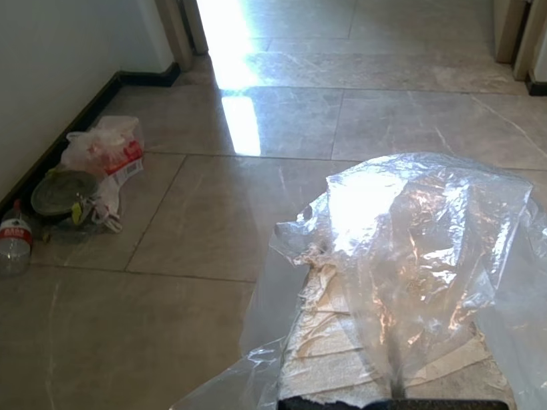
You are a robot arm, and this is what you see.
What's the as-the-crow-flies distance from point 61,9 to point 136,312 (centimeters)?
91.1
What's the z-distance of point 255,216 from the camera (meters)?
1.057
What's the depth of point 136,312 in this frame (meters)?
0.911
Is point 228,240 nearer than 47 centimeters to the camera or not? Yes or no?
no
